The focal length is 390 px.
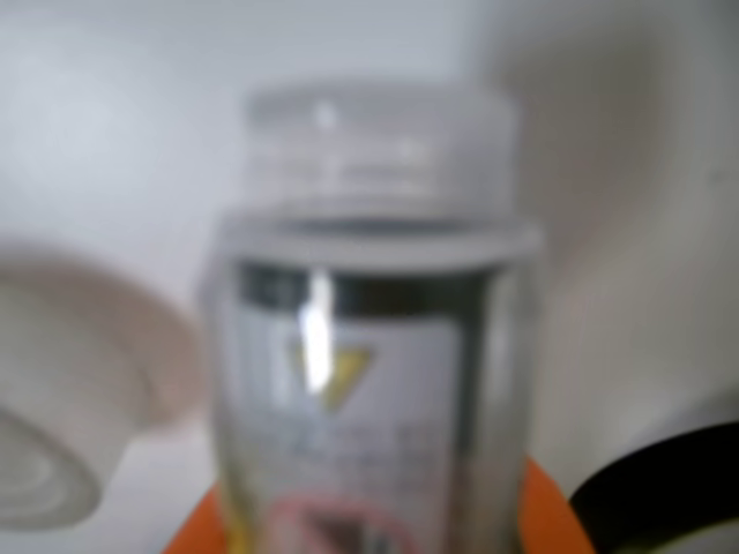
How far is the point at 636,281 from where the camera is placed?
66 mm

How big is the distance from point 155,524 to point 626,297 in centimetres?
12.8

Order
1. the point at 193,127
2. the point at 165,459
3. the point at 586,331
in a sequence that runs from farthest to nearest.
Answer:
the point at 165,459 → the point at 586,331 → the point at 193,127

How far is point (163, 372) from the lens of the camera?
0.247ft

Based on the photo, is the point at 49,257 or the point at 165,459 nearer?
the point at 49,257

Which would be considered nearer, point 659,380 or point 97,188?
point 97,188

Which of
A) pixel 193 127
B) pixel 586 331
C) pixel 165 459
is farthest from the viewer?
pixel 165 459

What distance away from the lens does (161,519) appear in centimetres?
10.7

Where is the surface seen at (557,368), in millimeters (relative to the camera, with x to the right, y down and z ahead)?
(34, 17, 77)

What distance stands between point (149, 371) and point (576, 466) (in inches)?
3.53

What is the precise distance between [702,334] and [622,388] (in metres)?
0.02

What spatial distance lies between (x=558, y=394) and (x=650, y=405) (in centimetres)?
2.1

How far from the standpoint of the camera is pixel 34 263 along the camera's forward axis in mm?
60

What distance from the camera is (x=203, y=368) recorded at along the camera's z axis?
0.07m

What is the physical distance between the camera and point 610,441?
3.47 inches

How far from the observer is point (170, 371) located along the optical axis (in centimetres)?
7.5

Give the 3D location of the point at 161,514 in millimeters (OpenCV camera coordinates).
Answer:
(-59, 62, 105)

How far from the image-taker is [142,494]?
0.329 feet

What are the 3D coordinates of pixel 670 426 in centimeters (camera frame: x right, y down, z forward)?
(6.3, 3.1, 8.6)

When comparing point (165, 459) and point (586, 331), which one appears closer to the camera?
point (586, 331)

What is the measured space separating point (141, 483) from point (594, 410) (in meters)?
0.11

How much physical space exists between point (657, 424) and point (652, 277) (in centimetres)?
4.0

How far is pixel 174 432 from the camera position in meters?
0.09
